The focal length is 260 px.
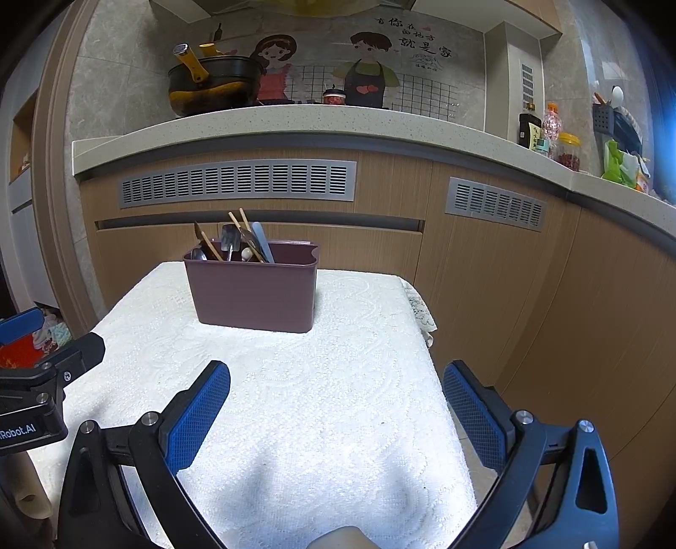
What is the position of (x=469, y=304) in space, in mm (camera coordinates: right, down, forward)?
(334, 46, 593)

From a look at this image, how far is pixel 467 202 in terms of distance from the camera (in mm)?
476

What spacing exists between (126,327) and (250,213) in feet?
1.084

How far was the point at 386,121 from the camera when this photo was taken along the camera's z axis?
1.278 feet

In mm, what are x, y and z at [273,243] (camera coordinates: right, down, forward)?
(-92, -64, 374)

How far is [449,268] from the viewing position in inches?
21.55

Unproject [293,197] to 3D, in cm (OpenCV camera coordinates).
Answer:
(-8.3, -17.5, 48.3)

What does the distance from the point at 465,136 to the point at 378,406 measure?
480 mm

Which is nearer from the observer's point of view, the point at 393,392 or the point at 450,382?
the point at 450,382

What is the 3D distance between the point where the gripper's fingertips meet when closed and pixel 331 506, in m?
0.144

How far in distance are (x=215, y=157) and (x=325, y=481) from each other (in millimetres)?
554

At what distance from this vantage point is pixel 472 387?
0.272 ft

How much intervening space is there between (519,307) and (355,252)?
495mm

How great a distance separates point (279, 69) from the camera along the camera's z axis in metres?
0.751

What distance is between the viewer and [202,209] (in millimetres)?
488

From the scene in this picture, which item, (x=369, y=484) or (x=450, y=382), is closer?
(x=450, y=382)

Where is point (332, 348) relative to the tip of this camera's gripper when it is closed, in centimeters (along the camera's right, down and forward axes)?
(-0.6, 4.4, 20.3)

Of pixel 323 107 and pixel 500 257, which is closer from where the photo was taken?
pixel 323 107

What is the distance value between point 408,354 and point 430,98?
3.334ft

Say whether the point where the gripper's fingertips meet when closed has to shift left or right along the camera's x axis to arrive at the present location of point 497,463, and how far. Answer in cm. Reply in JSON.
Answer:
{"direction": "right", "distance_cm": 4.8}

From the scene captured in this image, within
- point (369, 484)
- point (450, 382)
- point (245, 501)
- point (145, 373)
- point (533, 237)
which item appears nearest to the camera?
point (450, 382)

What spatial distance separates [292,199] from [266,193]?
0.172ft

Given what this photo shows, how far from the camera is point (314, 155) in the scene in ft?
1.458

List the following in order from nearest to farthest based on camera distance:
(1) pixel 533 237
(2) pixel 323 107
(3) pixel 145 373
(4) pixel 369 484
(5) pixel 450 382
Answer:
(5) pixel 450 382, (4) pixel 369 484, (3) pixel 145 373, (2) pixel 323 107, (1) pixel 533 237

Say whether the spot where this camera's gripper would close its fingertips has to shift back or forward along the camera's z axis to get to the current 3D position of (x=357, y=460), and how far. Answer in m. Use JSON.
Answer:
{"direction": "forward", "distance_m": 0.067}

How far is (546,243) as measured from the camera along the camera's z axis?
50.7 centimetres

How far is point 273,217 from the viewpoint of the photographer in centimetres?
50.9
